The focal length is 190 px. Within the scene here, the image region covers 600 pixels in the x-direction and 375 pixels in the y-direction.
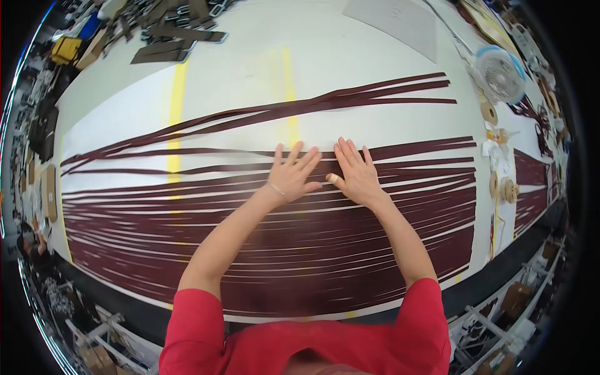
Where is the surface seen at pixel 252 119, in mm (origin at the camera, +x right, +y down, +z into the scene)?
(-84, -160, 438)

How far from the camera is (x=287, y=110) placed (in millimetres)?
433

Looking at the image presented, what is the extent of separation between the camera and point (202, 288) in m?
0.255

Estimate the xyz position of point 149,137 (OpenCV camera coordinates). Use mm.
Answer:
(-394, -138, 432)

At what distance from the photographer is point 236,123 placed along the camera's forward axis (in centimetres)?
44.0

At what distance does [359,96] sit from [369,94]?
1.25 inches

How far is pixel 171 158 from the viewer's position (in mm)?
447

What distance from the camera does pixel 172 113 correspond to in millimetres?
443

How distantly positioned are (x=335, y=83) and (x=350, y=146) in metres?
0.173

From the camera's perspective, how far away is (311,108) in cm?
42.9

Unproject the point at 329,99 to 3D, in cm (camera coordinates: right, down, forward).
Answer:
(10.3, -21.0, 42.5)

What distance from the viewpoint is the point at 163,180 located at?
44.5cm

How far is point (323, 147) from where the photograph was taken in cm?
43.0

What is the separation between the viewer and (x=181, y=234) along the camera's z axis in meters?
0.438
